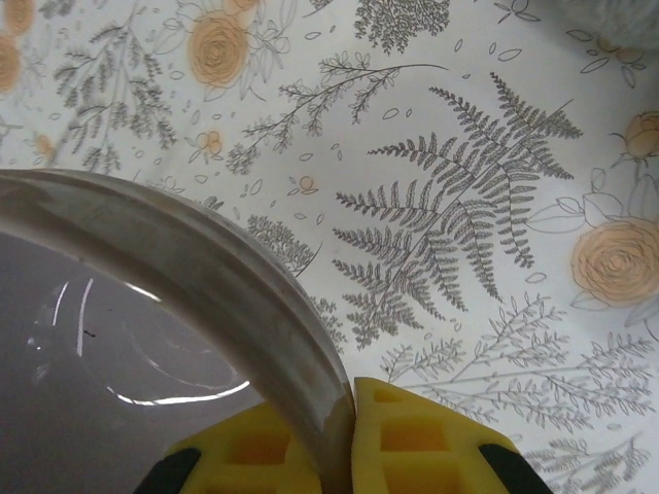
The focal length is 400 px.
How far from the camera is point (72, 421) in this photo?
0.12 metres

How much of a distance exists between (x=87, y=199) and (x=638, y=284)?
218mm

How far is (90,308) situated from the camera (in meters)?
0.12

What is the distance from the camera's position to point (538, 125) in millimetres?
185

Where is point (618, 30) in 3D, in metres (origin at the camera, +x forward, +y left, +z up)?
(0.140, -0.101, 0.076)

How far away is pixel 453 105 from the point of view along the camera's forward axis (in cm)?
19.5

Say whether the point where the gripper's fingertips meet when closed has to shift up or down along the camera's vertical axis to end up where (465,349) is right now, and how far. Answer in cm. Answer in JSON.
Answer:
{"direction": "down", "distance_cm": 2.0}

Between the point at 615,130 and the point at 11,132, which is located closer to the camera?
the point at 615,130

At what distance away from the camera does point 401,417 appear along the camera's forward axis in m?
0.07

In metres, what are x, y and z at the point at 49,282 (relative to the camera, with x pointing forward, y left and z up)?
(0.107, 0.076, -0.010)

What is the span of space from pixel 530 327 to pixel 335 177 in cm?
12.8

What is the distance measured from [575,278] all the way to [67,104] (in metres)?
0.33

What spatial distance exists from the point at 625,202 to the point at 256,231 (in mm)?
189

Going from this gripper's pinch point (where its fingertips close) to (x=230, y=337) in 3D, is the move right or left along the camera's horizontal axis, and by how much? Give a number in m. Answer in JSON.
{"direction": "left", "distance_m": 0.017}

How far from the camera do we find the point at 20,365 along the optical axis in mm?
111

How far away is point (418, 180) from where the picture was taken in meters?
0.21

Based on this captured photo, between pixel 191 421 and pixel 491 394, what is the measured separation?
161 millimetres

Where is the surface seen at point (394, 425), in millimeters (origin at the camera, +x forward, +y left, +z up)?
(71, -11, -32)

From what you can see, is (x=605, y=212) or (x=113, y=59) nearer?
(x=605, y=212)

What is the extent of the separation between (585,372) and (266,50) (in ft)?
0.78

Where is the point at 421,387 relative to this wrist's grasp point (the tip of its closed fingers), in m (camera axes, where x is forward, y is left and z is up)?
(0.134, -0.049, -0.044)

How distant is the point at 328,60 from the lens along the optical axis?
0.692 feet

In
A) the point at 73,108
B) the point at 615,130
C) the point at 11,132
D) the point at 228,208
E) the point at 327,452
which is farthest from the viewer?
the point at 11,132

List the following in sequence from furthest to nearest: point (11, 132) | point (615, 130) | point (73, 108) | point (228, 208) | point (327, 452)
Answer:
point (11, 132), point (73, 108), point (228, 208), point (615, 130), point (327, 452)

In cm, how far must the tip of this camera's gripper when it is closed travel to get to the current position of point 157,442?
6.7

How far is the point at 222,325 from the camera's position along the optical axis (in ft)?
0.20

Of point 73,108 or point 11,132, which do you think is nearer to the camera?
point 73,108
